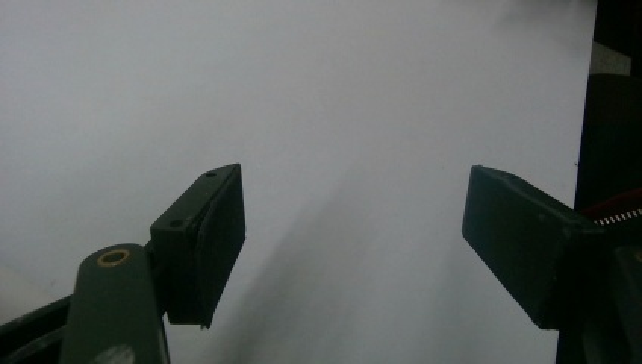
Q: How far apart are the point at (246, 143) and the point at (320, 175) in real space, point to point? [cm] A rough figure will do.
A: Around 4 cm.
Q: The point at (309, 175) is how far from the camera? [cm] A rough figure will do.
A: 16 cm or so.
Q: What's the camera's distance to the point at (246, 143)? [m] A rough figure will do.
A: Approximately 0.17 m.
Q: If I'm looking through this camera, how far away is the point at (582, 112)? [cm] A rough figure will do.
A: The point at (582, 112) sits about 21 cm away.
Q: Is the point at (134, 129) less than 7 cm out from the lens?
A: nope
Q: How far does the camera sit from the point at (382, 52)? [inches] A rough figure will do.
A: The depth is 8 in.
